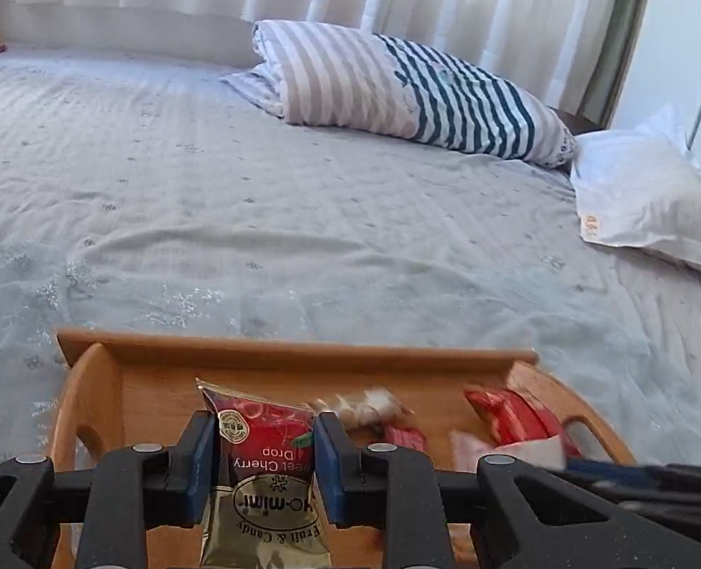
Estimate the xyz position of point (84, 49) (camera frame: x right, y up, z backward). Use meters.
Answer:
(-0.701, 0.652, -1.230)

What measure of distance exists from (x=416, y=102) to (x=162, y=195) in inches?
29.67

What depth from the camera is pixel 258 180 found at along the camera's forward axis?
67.8cm

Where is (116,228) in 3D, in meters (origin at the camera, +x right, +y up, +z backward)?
(-0.217, 0.054, -0.466)

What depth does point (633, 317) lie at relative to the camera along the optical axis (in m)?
0.66

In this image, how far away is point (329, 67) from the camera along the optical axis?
1048 mm

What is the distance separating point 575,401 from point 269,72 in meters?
0.96

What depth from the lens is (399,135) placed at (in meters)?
1.13

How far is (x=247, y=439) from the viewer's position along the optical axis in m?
0.14

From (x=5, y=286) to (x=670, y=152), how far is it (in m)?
1.33

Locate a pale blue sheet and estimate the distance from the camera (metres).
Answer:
(57,215), 0.455 metres

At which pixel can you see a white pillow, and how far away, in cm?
[659, 201], 90.6 cm

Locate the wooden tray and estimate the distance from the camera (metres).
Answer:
(294,355), 0.345 metres

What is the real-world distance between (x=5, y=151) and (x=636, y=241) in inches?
40.30

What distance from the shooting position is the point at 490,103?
4.319 ft

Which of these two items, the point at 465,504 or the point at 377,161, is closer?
the point at 465,504

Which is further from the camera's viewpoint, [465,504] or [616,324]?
[616,324]

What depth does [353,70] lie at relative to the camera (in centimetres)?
107.5

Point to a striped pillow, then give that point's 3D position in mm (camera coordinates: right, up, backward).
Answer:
(408, 89), at (139, 432, -1141)

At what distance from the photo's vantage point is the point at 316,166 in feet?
2.66

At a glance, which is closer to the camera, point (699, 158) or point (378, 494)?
point (378, 494)
